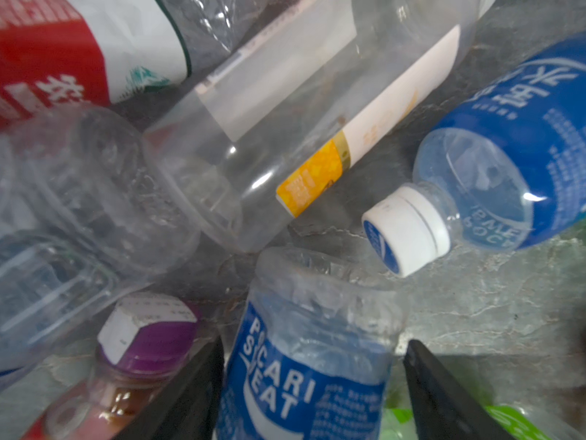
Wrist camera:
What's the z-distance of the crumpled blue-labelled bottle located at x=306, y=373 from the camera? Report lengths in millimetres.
71

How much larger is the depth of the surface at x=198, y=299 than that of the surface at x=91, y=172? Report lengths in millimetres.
58

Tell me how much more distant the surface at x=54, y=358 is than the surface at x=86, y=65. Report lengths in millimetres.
54

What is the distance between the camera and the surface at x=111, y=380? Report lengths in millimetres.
96

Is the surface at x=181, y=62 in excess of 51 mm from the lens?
yes

